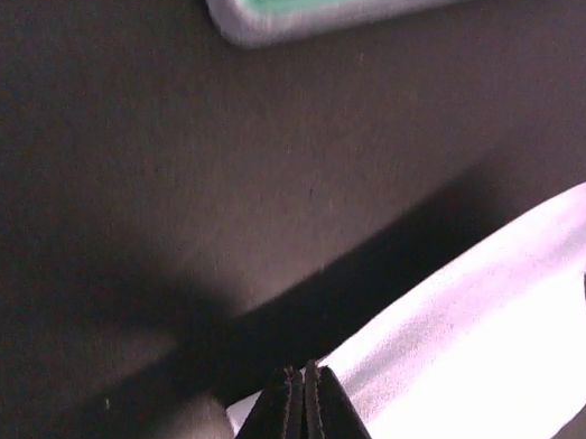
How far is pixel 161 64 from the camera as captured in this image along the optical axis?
0.098 meters

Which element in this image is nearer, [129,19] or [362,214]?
[129,19]

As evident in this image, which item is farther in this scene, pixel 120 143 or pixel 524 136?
pixel 524 136

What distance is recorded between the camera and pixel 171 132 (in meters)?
0.100

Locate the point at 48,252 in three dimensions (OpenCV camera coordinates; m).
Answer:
(-0.050, 0.007, 0.091)

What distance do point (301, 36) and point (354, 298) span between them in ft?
0.233

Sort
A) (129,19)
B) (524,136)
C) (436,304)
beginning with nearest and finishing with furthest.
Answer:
(129,19) → (436,304) → (524,136)

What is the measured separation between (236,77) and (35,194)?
0.167 feet

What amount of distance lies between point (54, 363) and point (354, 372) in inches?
2.76

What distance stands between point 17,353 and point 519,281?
5.10 inches

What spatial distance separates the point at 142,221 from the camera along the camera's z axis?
0.323ft

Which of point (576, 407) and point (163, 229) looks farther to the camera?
point (576, 407)

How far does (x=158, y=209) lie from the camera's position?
10.0 centimetres

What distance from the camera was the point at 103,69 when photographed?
0.093m

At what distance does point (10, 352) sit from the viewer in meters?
0.089

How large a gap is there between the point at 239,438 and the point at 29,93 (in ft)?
0.251

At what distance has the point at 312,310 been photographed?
118 millimetres

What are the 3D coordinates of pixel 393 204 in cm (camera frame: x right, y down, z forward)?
(2.9, -0.4, 12.7)

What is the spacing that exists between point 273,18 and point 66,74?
0.047 m

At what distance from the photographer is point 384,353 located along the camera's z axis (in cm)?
11.5

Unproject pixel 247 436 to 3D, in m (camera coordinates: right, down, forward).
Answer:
(-0.007, 0.031, 0.062)

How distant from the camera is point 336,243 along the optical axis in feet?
0.392

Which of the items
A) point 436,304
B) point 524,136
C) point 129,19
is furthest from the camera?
point 524,136
